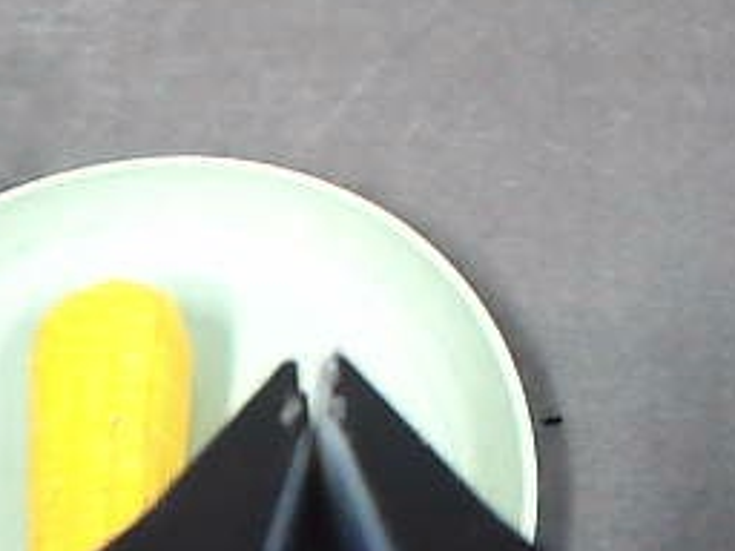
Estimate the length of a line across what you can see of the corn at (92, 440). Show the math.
Actual size ≈ 3.8 cm
Edges: (27, 440), (188, 440)
Size in pixels = 188 - 27 = 161 px
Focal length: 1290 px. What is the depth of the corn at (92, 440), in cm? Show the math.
Distance from the camera = focal length × actual size / size in pixels = 1290 × 3.8 / 161 = 30.4 cm
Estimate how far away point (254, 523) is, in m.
0.094
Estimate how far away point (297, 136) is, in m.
0.414
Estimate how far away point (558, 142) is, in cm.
40.0
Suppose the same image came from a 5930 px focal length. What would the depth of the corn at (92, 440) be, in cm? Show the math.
Distance from the camera = focal length × actual size / size in pixels = 5930 × 3.8 / 161 = 140.0 cm
